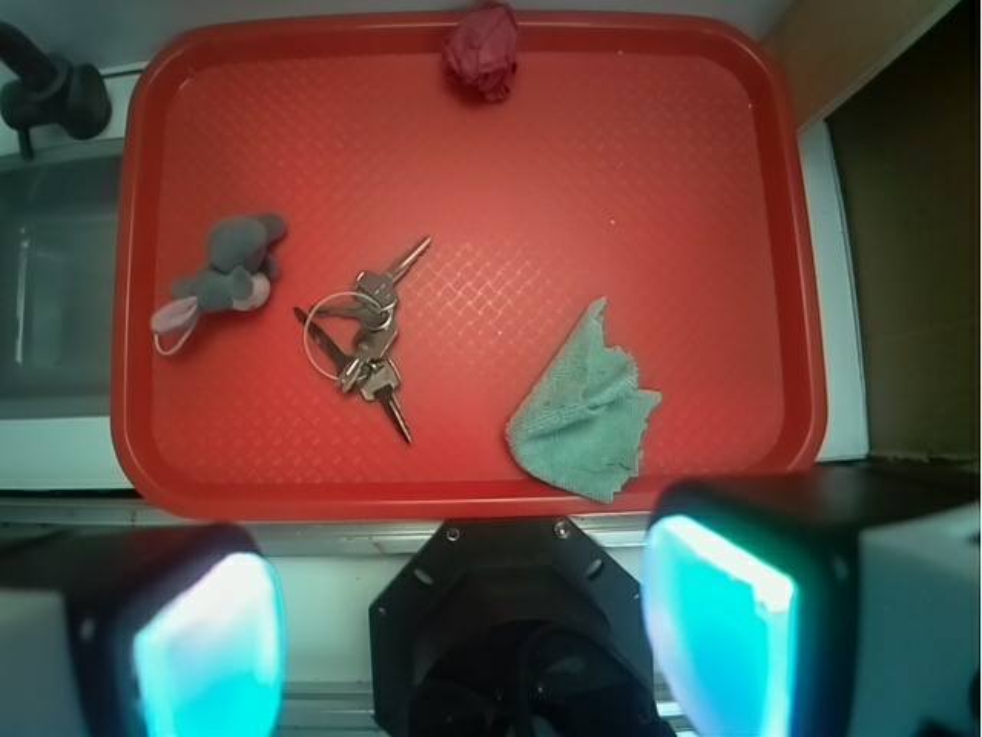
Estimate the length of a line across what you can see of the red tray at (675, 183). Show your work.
True size ≈ 40.1 cm
Edges: (117, 270), (812, 262)
Size in the image = √((812 − 117)² + (270 − 262)²) = 695 px
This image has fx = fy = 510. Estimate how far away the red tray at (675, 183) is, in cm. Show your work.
Depth = focal length × true size / size in the image = 510 × 40.1 / 695 = 29.4 cm
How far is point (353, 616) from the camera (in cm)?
27.9
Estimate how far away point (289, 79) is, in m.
0.305
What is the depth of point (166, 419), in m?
0.283
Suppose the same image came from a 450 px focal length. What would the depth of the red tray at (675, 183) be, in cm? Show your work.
Depth = focal length × true size / size in the image = 450 × 40.1 / 695 = 26.0 cm
